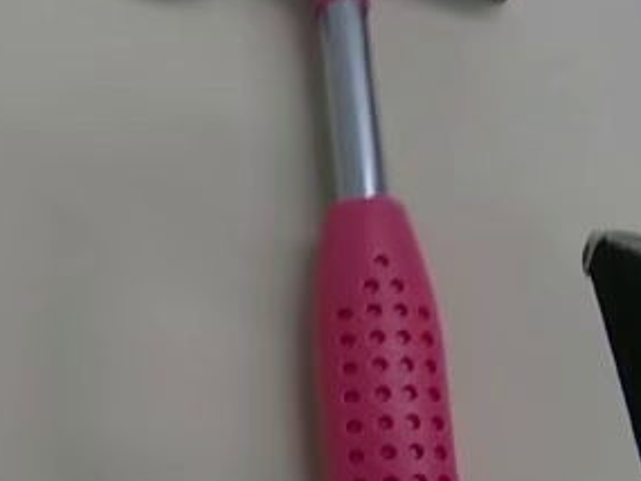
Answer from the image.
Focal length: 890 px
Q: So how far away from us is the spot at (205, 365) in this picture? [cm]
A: 15.6
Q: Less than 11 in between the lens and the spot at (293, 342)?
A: yes
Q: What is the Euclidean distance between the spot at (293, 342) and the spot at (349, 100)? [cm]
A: 5.0
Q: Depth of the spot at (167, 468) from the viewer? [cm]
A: 14.6
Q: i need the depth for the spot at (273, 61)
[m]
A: 0.188
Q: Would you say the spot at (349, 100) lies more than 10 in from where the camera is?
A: no
